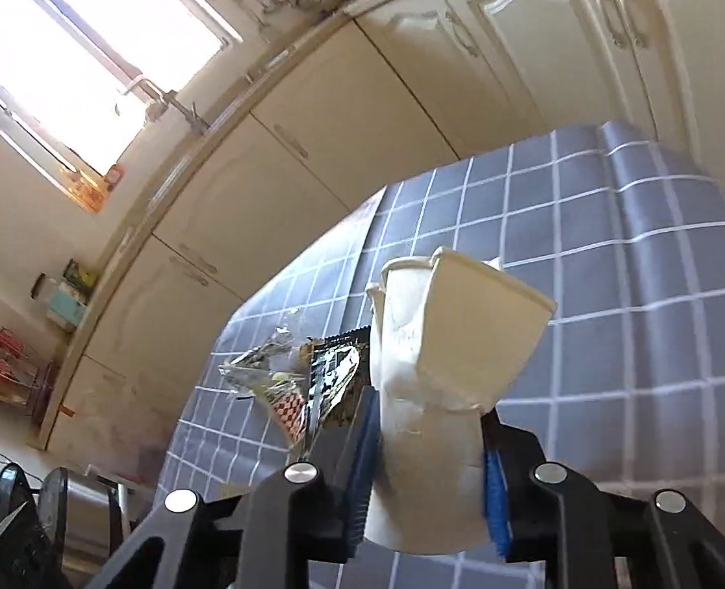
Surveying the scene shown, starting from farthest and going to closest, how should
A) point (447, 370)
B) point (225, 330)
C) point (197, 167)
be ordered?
point (197, 167), point (225, 330), point (447, 370)

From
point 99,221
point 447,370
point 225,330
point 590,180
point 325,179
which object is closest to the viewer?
point 447,370

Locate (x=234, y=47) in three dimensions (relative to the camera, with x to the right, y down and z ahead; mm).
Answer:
(-575, -1017, 1393)

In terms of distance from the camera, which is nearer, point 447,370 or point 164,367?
point 447,370

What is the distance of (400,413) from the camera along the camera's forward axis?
0.101 meters

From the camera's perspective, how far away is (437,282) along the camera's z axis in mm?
107

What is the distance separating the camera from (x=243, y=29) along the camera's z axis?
1372 millimetres

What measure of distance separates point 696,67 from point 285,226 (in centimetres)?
112.1

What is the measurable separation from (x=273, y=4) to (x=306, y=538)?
186.7cm

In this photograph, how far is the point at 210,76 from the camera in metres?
1.399

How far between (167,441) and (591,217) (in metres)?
1.307

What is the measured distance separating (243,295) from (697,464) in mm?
1217

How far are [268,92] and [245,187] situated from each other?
0.926 feet

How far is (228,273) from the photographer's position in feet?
3.822

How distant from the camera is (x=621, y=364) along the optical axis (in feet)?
0.461

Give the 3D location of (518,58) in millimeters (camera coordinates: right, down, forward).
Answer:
(339, -555, 764)

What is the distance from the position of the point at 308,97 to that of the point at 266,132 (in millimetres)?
163

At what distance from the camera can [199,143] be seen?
3.446ft

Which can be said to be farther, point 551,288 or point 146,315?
point 146,315

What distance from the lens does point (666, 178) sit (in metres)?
0.165

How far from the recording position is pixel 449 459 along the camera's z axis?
9.3cm

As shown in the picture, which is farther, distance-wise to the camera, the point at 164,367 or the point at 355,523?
the point at 164,367

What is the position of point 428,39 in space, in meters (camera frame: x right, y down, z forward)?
(0.152, -0.691, 0.920)
